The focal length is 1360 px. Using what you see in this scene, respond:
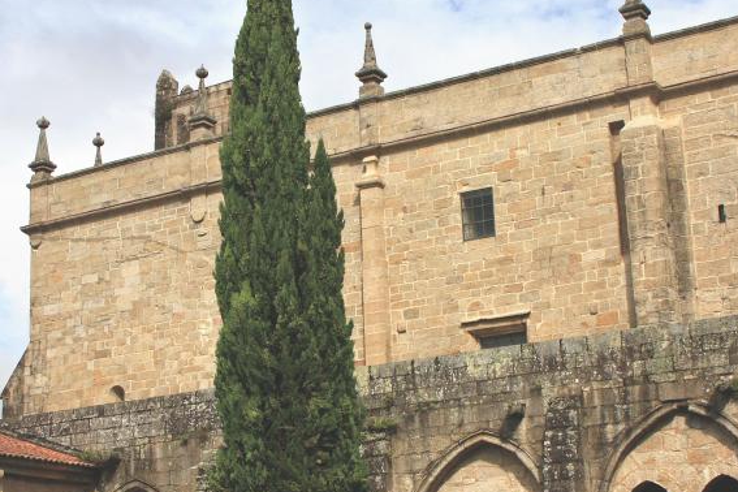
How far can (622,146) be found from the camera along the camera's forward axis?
80.2 ft

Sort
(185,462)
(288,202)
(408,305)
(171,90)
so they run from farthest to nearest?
(171,90) > (408,305) > (185,462) > (288,202)

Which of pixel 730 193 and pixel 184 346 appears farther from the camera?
pixel 184 346

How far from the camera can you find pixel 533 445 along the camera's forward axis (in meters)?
19.1

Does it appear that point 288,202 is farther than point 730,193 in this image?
No

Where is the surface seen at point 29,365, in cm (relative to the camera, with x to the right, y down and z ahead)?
(-774, 272, 3092)

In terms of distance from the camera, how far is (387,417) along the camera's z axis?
20.3 metres

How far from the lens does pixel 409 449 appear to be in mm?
20005

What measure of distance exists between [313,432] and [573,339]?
4.41 metres

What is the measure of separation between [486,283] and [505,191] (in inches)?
69.9

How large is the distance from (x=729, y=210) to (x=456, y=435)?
723 centimetres

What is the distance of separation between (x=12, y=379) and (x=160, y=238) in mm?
5093

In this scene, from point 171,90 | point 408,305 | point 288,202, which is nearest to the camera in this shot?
point 288,202

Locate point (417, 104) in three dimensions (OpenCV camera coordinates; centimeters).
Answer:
(96, -281, 2712)

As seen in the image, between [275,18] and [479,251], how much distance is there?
842cm

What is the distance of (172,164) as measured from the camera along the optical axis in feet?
98.8

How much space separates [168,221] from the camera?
97.6 feet

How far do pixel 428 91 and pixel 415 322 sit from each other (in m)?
4.59

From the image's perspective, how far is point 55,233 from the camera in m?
31.3

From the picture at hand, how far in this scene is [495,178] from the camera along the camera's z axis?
26044 millimetres

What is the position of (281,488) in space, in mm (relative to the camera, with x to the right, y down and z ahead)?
(-1063, 2957, 16465)

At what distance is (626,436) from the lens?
60.1 ft

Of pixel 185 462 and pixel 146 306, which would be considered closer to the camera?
pixel 185 462
